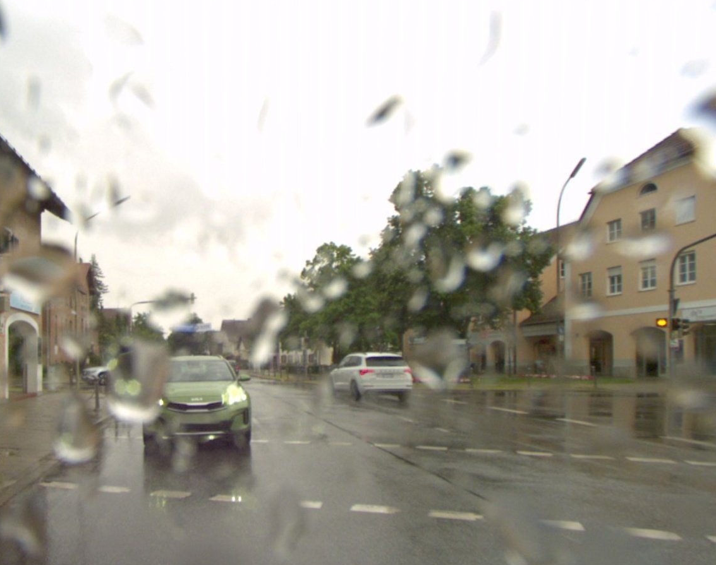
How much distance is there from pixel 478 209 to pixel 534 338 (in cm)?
1365

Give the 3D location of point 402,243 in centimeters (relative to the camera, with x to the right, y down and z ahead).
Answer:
(223, -236, 3975)

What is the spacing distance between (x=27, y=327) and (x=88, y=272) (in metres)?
53.6

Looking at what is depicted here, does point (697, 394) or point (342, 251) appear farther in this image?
point (342, 251)

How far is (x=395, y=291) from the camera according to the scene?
1460 inches

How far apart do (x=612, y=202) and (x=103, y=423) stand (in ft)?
116

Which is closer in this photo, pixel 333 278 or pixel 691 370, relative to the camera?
pixel 691 370

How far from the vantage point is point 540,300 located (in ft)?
130

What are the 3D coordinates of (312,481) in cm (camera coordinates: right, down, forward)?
(-60, 254, 727)

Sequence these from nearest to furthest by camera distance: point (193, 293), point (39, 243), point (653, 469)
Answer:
1. point (653, 469)
2. point (39, 243)
3. point (193, 293)

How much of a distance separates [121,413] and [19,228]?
6963 millimetres

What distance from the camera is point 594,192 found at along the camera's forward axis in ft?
135

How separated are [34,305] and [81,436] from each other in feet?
29.0

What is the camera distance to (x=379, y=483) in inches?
286

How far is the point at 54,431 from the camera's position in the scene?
34.2ft

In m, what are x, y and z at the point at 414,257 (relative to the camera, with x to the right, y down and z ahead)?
(2.80, -1.35, 37.10)

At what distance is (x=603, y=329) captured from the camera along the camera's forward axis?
4032 centimetres

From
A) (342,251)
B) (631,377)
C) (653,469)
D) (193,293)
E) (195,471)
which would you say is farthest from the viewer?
(342,251)

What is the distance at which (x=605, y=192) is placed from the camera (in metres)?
40.8

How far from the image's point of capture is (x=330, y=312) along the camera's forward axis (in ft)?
176

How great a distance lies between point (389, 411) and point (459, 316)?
22.4 meters

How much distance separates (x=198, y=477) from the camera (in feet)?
24.2

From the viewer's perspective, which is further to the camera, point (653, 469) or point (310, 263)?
point (310, 263)
